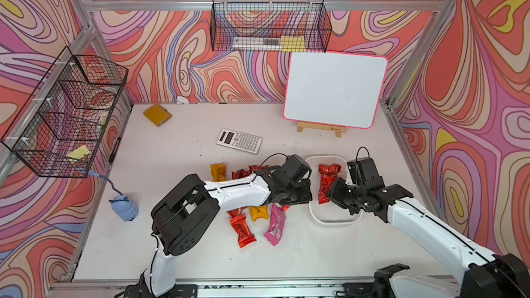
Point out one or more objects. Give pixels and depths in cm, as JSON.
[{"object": "wooden easel stand", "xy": [339, 131], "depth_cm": 107.6}, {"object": "yellow sticky note", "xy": [82, 151], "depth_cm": 72.7}, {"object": "white calculator", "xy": [234, 140], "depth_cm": 108.2}, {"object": "yellow sponge pad", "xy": [156, 113], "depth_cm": 118.1}, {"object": "pink framed whiteboard", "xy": [338, 89], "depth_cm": 104.2}, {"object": "blue cloth pouch", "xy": [126, 208], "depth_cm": 84.2}]
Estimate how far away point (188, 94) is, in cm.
123.1
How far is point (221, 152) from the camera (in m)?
1.063
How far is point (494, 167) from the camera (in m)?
0.738
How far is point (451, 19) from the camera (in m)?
0.904
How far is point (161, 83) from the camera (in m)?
1.186
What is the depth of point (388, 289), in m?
0.646
